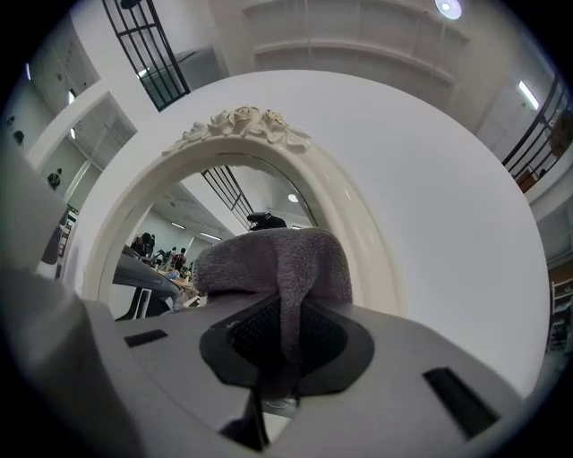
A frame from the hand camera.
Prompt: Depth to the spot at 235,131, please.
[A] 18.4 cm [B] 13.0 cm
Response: A

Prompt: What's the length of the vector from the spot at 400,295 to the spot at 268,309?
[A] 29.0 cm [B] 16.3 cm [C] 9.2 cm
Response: C

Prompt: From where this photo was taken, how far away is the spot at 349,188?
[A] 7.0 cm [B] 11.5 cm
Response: B

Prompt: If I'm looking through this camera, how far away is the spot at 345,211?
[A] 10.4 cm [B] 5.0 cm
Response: A

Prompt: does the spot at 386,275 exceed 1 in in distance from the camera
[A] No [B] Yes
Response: B

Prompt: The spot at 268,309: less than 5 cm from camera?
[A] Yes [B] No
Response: B

